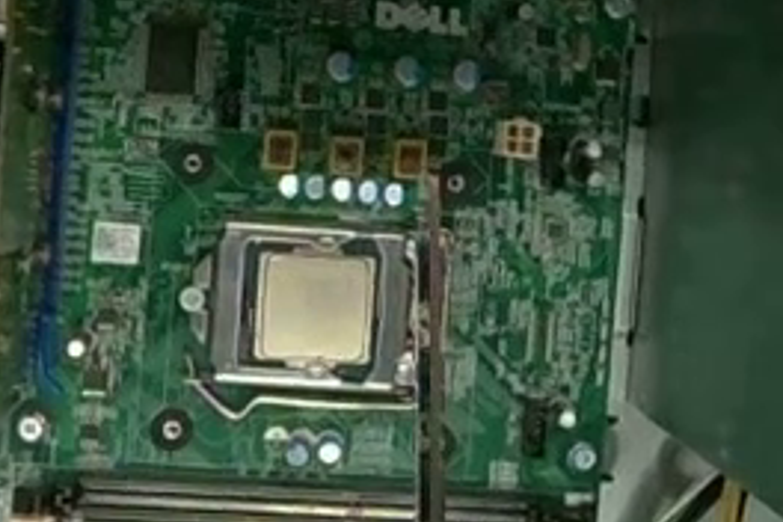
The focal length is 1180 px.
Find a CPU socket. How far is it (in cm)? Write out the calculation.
Position in the image: (309, 298)
Edges: (212, 306), (411, 313)
Apparent size = √((411 − 212)² + (313 − 306)²) = 199 px
Actual size ≈ 5.6 cm
Distance from the camera = focal length × actual size / apparent size = 1180 × 5.6 / 199 = 33.2 cm
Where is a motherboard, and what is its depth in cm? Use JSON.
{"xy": [111, 176], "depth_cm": 33.0}
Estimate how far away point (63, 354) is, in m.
0.327
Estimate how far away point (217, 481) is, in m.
0.331
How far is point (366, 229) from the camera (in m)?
0.332
